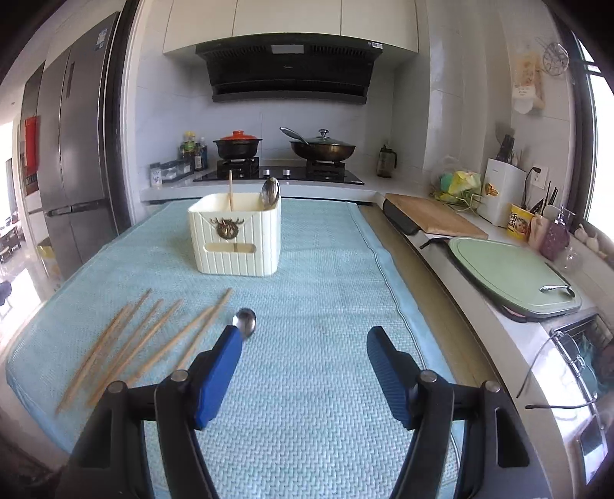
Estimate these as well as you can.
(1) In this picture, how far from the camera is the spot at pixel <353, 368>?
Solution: approximately 26.7 centimeters
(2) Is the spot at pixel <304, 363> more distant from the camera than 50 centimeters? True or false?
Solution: false
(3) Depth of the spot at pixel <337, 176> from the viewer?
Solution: approximately 103.6 centimeters
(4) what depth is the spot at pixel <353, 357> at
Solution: approximately 28.1 centimeters
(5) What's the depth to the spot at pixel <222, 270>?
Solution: approximately 42.0 centimeters
